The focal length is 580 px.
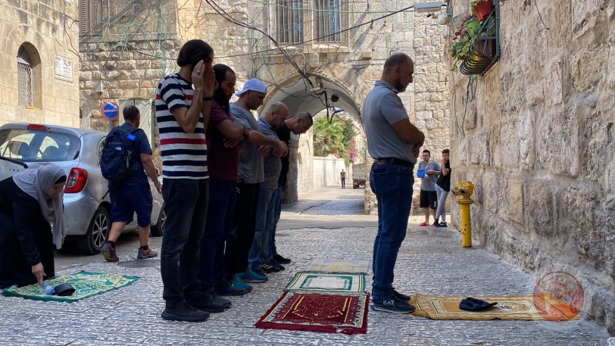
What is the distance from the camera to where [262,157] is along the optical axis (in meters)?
5.01

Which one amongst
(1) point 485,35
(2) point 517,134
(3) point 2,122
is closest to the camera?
(2) point 517,134

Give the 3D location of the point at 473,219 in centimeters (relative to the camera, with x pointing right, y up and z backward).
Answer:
(234, -65, -816)

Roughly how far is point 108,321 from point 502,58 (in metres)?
4.94

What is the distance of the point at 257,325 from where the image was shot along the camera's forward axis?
361 cm

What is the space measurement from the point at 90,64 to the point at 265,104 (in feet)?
16.6

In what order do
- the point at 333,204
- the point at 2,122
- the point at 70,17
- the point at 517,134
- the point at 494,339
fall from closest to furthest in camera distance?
the point at 494,339, the point at 517,134, the point at 2,122, the point at 70,17, the point at 333,204

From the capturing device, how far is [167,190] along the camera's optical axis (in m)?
3.73

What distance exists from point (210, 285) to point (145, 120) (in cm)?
1261

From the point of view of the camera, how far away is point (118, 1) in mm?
16172

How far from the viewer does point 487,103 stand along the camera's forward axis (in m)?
7.39

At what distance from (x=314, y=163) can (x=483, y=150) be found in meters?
29.3

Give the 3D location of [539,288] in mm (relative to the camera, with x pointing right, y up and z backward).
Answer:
(1867, -932, -4668)

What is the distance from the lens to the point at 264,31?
16.1 meters

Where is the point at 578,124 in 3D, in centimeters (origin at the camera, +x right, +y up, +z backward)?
(187, 34, -401)

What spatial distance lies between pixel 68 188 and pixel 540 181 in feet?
17.1

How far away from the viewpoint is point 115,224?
644cm

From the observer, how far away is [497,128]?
6.73 m

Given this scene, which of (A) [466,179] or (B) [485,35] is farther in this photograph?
(A) [466,179]

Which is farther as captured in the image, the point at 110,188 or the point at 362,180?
the point at 362,180

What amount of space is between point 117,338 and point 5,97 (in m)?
9.33

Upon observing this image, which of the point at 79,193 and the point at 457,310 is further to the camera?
the point at 79,193

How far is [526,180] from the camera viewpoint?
213 inches
